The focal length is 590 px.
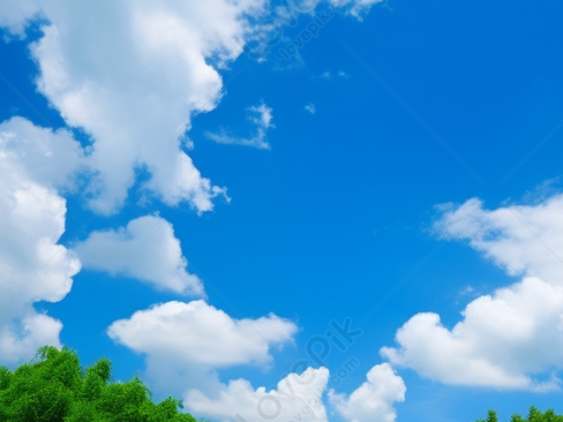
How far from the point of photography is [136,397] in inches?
996

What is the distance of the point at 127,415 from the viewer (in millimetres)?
24650

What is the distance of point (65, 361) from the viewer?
87.7 ft

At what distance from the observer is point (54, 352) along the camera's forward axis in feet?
89.7

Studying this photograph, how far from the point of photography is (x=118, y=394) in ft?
82.2

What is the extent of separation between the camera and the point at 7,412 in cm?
2409

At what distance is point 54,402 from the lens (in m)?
24.3
